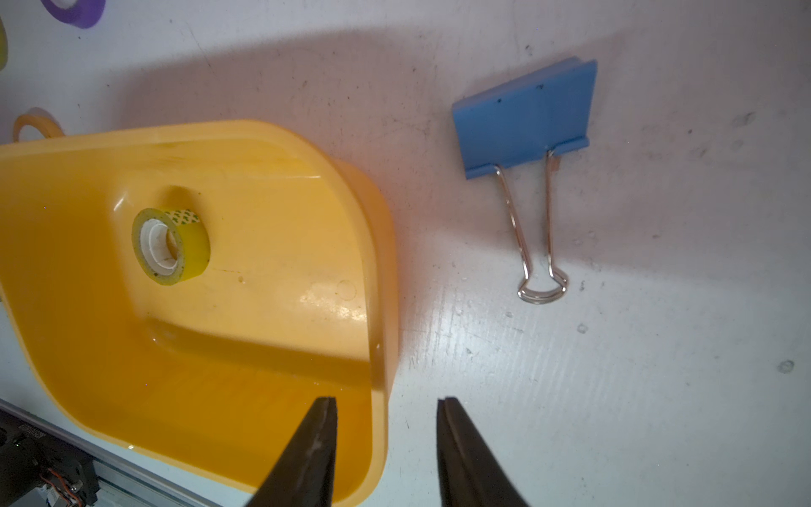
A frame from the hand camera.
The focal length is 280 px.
A tray lid slides in from the camera's right side. Which is hidden first: the tape or the blue binder clip? Answer: the blue binder clip
Would pushing the tape toward the blue binder clip send it rightward in this image? Answer: yes
Adding atmospheric haze in post, where far objects fade toward gray, which of the tape or the blue binder clip would fade more toward gray? Answer: the tape
